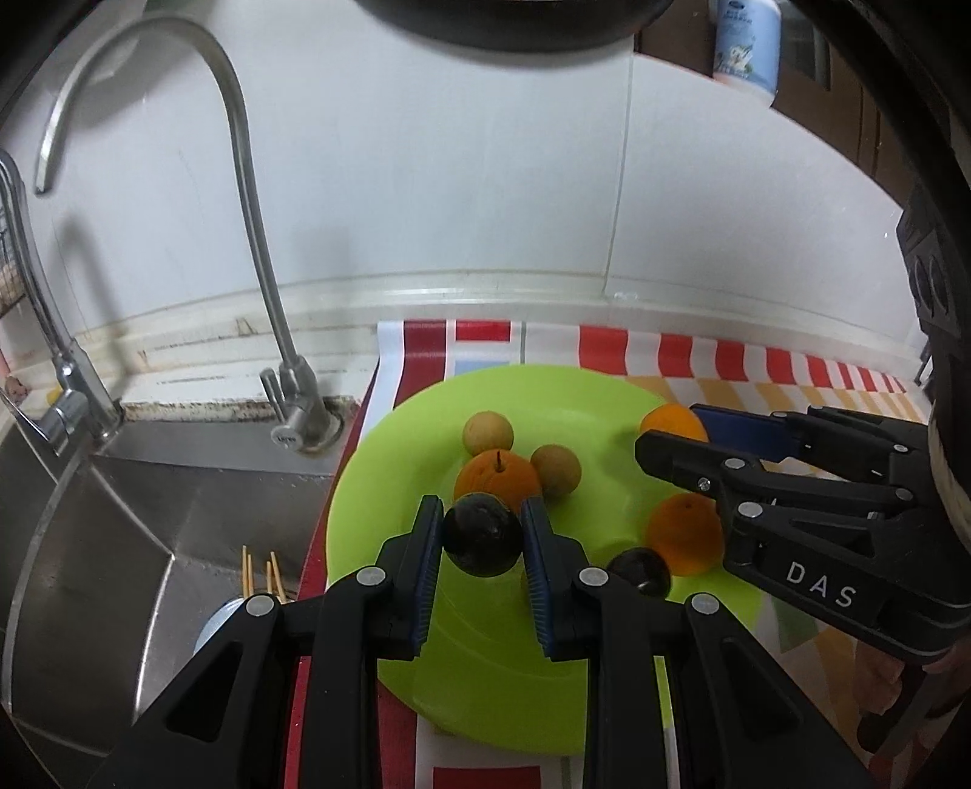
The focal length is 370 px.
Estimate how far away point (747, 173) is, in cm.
19.7
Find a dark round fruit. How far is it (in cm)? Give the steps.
Location: (482, 541)
Opposite edges: (457, 567), (507, 506)
Span in pixels = √((507 - 457)² + (567 - 506)²) = 79 px
Physical span ≈ 2.4 cm
Distance from the camera = focal length × physical span / span in pixels = 370 × 2.4 / 79 = 11.2 cm
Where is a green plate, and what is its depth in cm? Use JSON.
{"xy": [485, 661], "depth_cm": 12.3}
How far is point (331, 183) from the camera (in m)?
0.213
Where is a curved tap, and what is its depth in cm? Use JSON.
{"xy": [255, 201], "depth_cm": 13.7}
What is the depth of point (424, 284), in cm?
27.2
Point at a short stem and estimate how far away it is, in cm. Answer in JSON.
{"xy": [499, 462], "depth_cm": 16.0}
